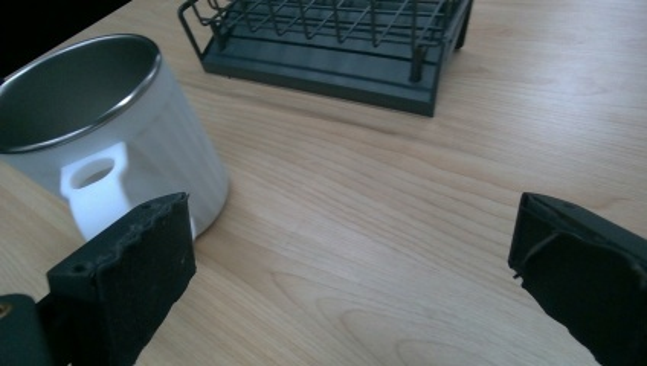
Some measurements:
Operator: How far does the camera sit from the spot at column 69, row 90? Roughly is fine.
Robot: ~17 cm
Operator: Camera distance of the spot at column 391, row 25? Roughly is fine.
Robot: ~25 cm
Operator: distance camera the spot at column 540, row 278
Roughly is fine.
Robot: ~8 cm
Operator: Tell me which of the spot at column 627, row 124 and the spot at column 212, row 125 sits nearer to the lens.
Robot: The spot at column 627, row 124
Operator: What is the direct line distance between the spot at column 391, row 25 and the spot at column 627, row 124? Roughly is fine.
Robot: ~17 cm
Operator: How far is the spot at column 200, row 261 from me, looking through this camera? Roughly is fine.
Robot: ~20 cm
